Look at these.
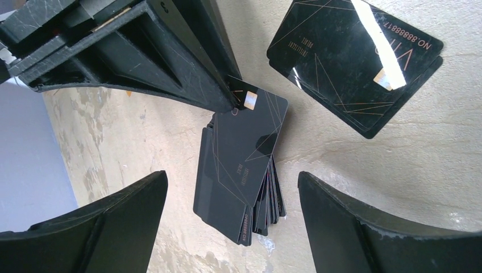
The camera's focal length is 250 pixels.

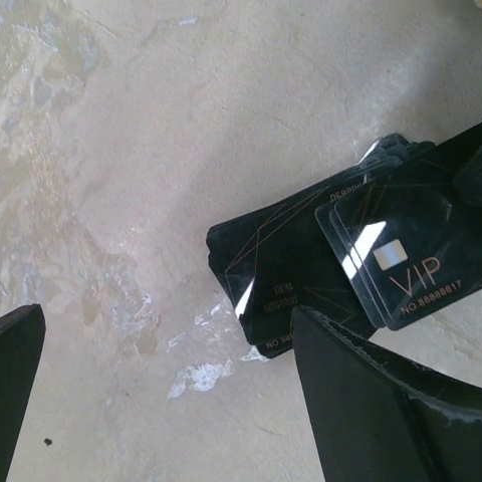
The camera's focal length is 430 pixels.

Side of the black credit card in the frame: right.
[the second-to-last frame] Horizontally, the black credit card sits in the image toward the right.
